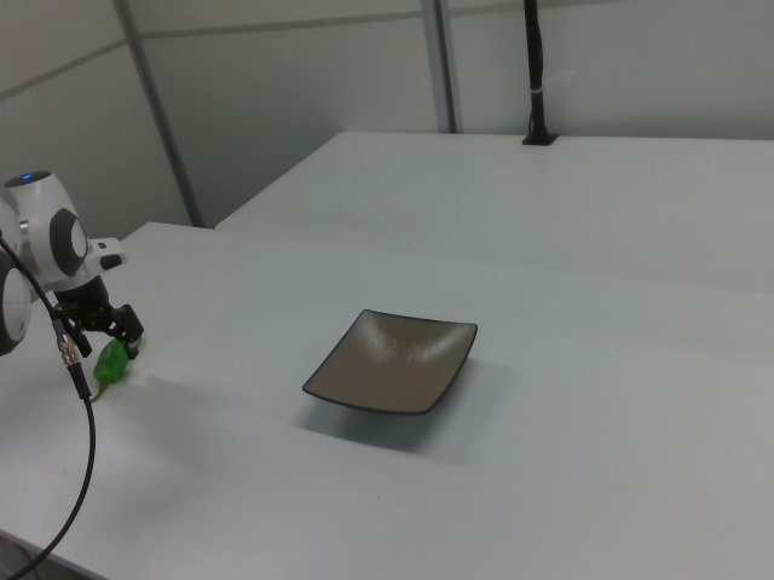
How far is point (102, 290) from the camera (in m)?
1.20
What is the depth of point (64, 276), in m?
1.04
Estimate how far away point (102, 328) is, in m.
1.22
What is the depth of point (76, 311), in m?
1.18
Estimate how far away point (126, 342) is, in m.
1.23
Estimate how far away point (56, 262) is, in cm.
101.9
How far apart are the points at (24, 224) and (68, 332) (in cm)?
29.4
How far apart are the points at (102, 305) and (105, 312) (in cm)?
1.5
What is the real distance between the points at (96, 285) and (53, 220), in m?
0.17
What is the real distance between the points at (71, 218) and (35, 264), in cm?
9.2
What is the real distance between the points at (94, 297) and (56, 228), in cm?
18.6
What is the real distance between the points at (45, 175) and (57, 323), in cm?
28.5
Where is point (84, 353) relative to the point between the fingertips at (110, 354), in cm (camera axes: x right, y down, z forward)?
-4.5, -0.2, -0.2
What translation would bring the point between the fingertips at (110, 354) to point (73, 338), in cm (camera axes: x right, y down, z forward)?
-5.6, -2.9, -2.3
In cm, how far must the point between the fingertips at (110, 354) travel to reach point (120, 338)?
6.8
